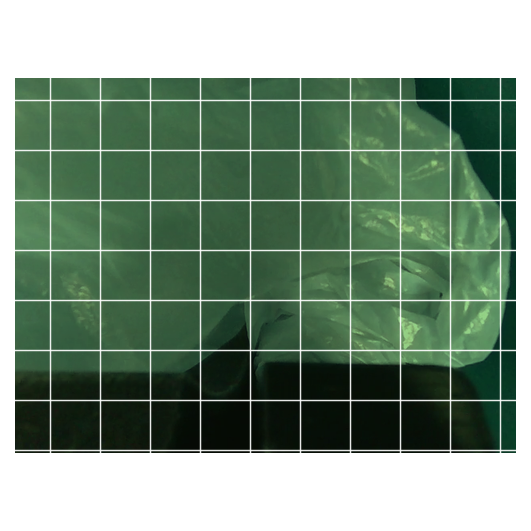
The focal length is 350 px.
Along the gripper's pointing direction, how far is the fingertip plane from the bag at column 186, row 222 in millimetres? 62 mm in the pointing direction.
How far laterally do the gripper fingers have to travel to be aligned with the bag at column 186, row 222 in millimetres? 46 mm left.
